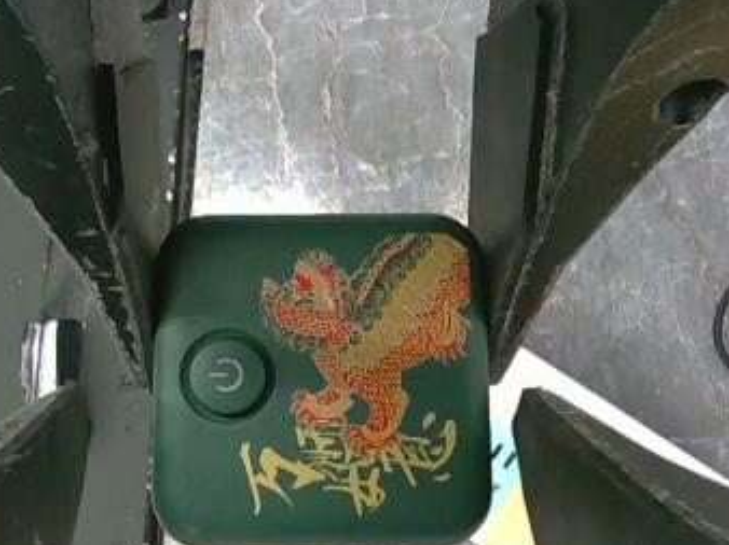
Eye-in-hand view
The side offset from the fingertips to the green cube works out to 0.4 centimeters right.
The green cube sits 13.9 centimeters from the camera.
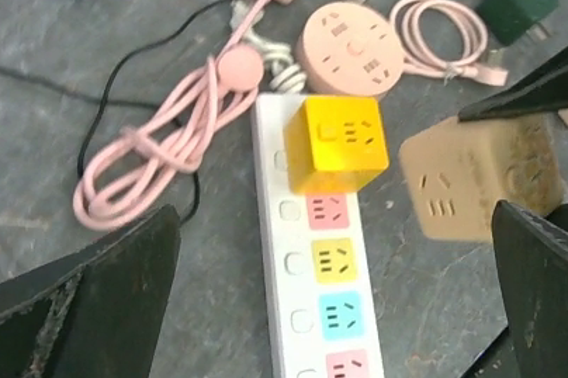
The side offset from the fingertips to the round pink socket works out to 7.8 centimeters left.
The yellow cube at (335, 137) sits 39.9 centimeters from the camera.
